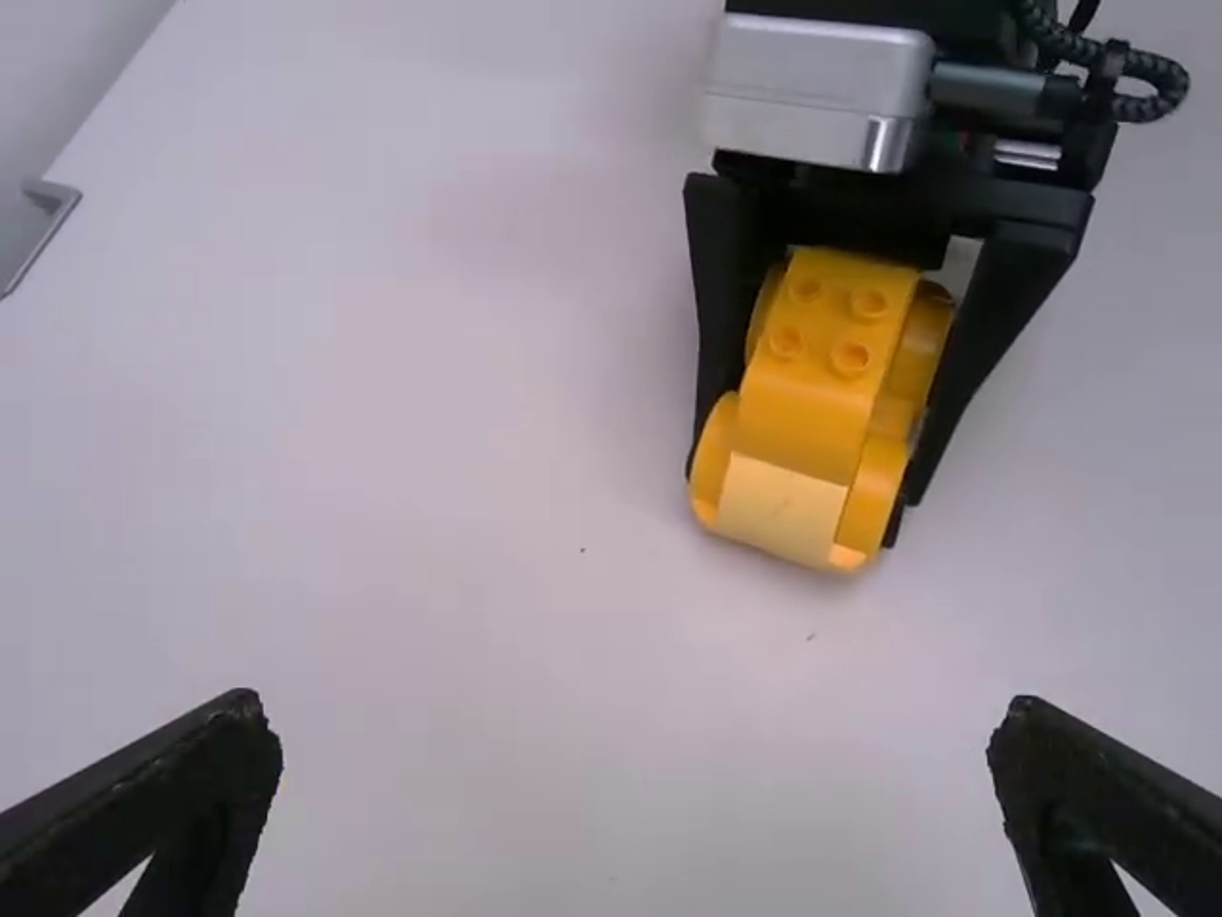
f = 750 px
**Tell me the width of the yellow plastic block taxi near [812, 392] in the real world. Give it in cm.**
around 4.9 centimetres

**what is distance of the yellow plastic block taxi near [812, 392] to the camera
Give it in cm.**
around 18.5 centimetres

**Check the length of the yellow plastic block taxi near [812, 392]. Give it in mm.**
around 83 millimetres

